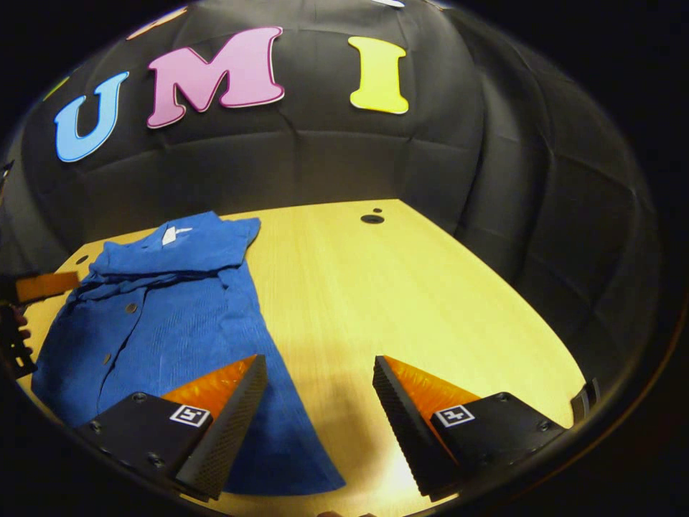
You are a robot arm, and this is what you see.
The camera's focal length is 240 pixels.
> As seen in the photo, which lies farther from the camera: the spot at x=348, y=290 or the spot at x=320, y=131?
The spot at x=320, y=131.
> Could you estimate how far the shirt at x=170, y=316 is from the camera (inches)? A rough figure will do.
9 inches.
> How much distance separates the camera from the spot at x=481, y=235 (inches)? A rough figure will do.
25 inches.
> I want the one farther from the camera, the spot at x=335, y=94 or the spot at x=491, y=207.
The spot at x=491, y=207.
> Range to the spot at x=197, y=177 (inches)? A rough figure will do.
18 inches.
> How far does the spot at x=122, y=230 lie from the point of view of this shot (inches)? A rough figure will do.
18 inches.
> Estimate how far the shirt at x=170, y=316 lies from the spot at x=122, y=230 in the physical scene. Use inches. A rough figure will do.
21 inches.
